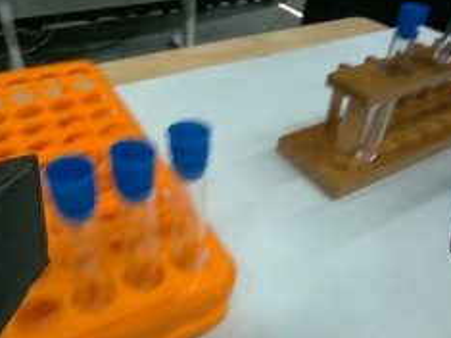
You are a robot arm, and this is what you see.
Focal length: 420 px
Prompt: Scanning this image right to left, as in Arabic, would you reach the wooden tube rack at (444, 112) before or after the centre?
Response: before

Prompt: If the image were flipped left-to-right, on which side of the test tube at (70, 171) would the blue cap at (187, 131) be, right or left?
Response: left

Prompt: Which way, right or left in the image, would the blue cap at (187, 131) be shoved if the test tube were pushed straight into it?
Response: right

